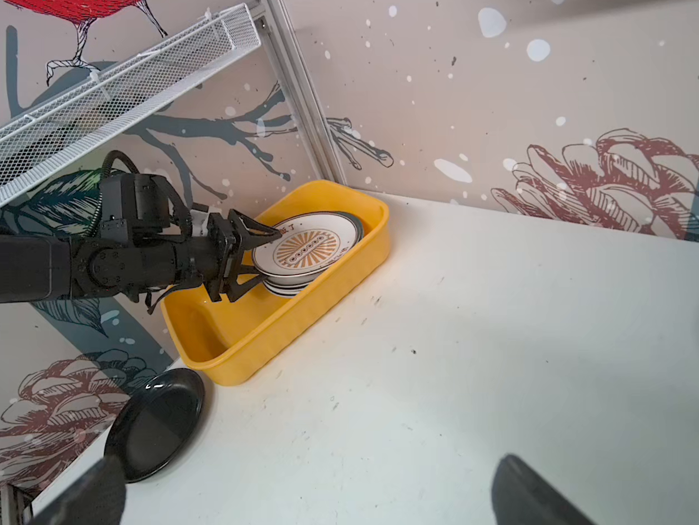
Forward distance along the gripper's pointing direction, fingertips to the yellow plastic bin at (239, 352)? Reply in plain English.
Along the tool axis, the yellow plastic bin sits beyond the tool tip by 0.307 m.

Need the left-right offset of the yellow plastic bin wrt the fingertips. Reply in plain English.
The off-center distance of the yellow plastic bin from the gripper centerline is 0.083 m to the left.

